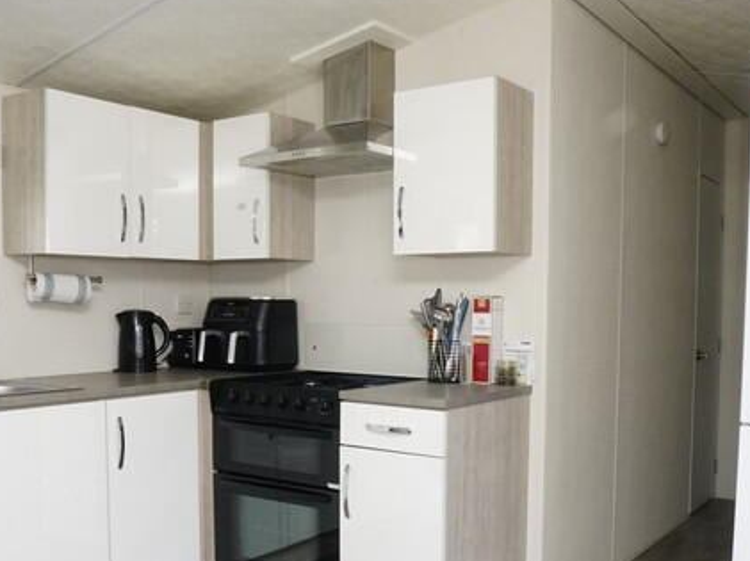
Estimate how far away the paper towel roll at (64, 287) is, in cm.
316.9
